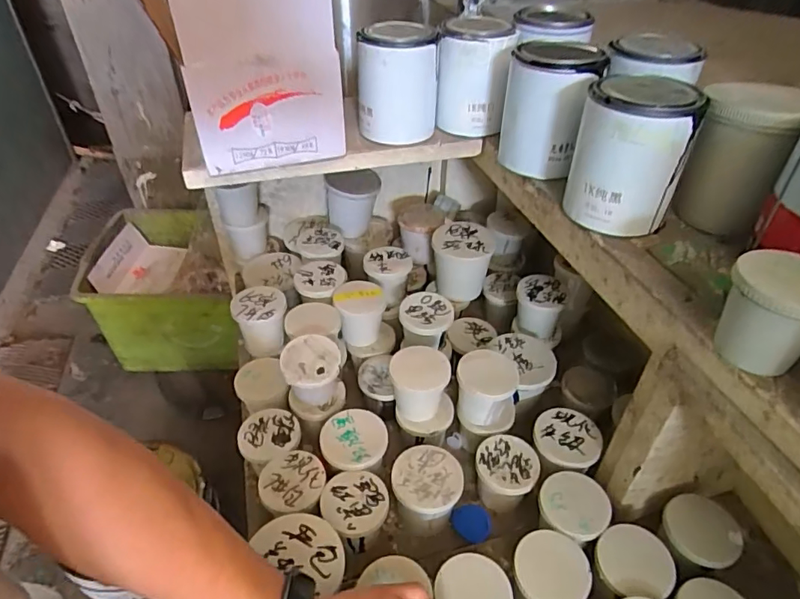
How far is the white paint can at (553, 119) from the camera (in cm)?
61.8
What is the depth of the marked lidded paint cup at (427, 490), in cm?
59.9
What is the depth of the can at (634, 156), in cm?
52.6
